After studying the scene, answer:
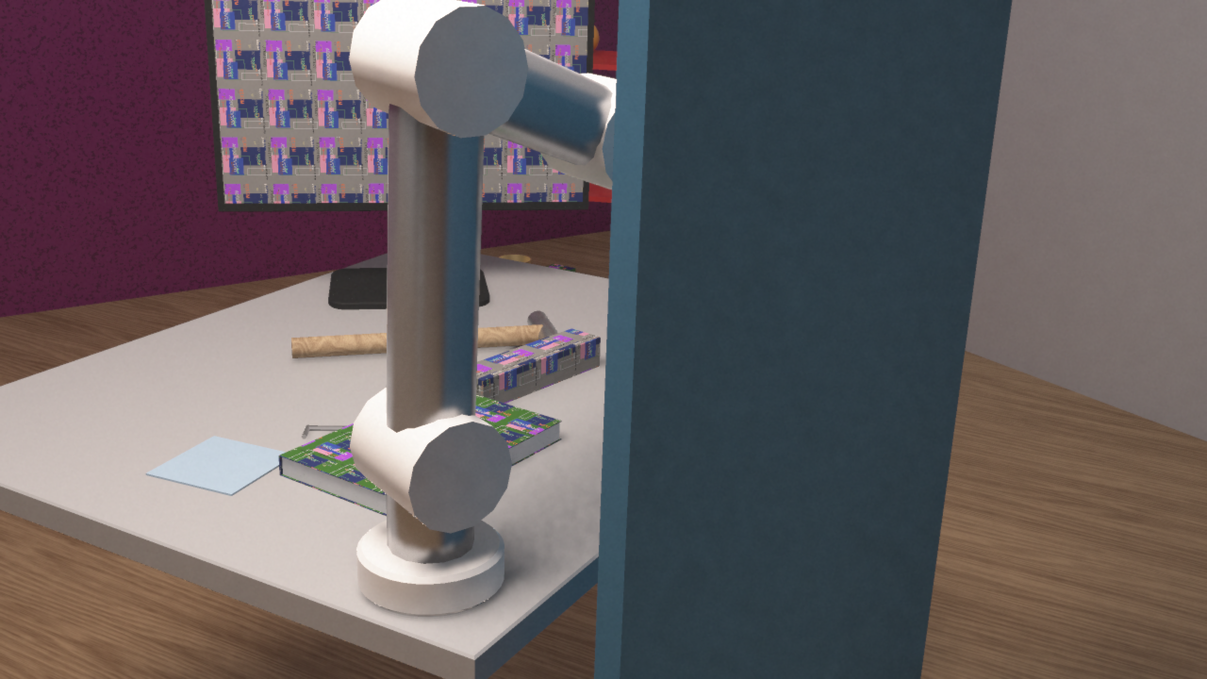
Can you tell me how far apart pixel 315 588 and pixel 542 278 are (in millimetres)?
913

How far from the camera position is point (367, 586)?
3.354 ft

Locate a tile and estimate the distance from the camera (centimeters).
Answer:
(220, 466), 125.1 centimeters

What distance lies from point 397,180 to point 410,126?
4.2cm

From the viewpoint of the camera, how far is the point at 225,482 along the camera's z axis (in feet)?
3.996

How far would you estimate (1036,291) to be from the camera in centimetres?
356.7

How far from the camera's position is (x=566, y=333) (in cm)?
155.0

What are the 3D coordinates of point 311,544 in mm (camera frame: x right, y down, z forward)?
(-254, 178, 1114)

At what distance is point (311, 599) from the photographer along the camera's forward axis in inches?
40.63

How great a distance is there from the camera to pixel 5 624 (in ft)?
7.397

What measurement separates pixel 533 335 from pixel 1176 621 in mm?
1505

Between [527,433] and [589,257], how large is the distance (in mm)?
3352

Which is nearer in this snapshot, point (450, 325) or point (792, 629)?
point (450, 325)

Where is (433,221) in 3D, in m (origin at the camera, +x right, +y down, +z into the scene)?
(-0.124, -0.086, 0.931)

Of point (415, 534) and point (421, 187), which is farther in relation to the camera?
point (415, 534)

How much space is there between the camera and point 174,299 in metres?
4.016

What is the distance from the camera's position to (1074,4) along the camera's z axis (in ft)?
10.908

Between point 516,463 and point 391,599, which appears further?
point 516,463
